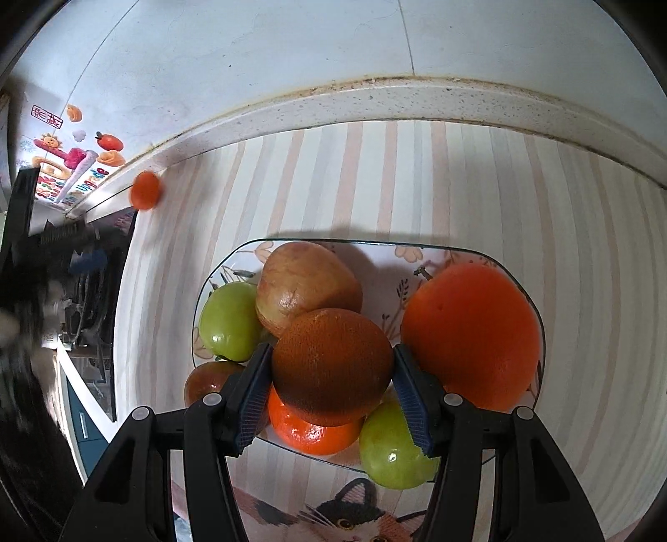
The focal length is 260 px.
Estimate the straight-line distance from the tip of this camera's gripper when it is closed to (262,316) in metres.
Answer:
0.05

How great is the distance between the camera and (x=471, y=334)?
96 millimetres

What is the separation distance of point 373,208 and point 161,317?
27.8 cm

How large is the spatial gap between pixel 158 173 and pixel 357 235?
382 millimetres

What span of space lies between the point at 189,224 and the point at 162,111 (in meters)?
0.16

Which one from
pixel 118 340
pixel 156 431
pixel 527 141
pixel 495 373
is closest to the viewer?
pixel 156 431

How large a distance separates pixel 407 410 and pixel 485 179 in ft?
0.63

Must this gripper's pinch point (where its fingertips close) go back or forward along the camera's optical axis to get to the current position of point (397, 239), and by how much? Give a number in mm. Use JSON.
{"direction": "forward", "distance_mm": 65}

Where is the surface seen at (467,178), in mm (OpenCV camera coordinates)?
(114, -88, 182)

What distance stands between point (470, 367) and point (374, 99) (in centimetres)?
23.0

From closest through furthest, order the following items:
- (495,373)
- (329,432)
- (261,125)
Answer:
(495,373)
(329,432)
(261,125)

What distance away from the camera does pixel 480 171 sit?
0.587 ft

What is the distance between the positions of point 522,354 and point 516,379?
12mm

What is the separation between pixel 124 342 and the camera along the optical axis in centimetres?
30.2

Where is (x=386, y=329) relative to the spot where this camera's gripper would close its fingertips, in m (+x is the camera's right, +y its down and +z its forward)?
(0.037, -0.003, 0.049)

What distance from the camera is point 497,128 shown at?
176 mm

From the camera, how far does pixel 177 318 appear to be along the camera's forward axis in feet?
0.85

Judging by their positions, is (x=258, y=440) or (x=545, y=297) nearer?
(x=545, y=297)

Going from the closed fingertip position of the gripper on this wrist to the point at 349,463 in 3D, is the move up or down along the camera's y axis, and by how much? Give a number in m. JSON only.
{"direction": "down", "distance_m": 0.090}

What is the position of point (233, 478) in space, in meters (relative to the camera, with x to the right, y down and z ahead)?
(-0.106, 0.210, 0.204)

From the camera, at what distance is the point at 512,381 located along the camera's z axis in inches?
3.49

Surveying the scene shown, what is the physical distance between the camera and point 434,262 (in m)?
0.16

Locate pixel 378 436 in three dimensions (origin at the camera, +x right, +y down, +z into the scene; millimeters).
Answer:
(25, 81, 117)

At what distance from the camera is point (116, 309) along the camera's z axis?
12.72 inches

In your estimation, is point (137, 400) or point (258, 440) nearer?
point (258, 440)

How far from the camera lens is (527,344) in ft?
0.29

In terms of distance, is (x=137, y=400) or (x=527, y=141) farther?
(x=137, y=400)
